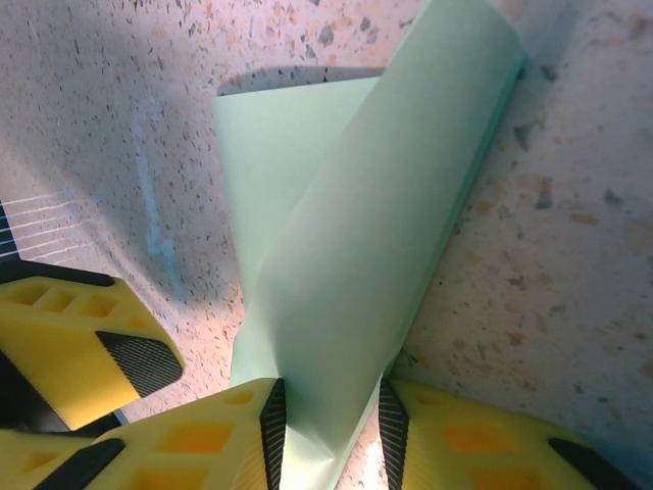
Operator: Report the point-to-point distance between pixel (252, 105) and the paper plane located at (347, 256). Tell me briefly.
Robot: Around 4.2 cm, point to point.
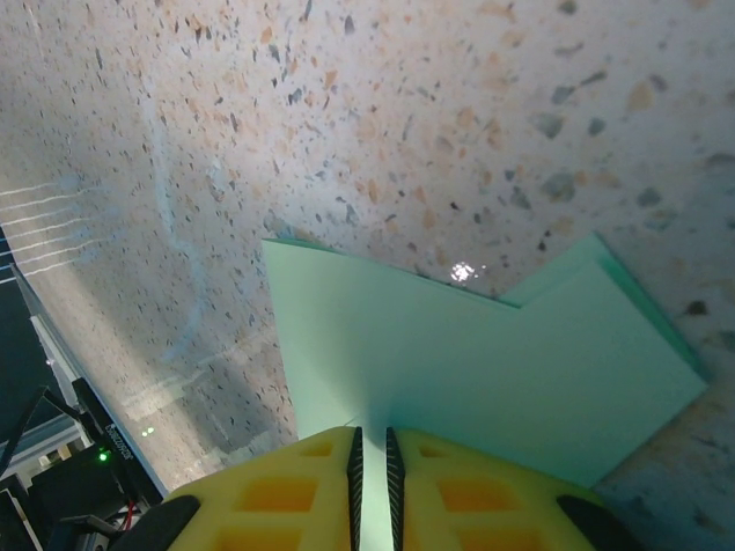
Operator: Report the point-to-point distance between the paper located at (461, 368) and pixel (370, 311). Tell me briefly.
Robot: Around 2.0 cm, point to point.
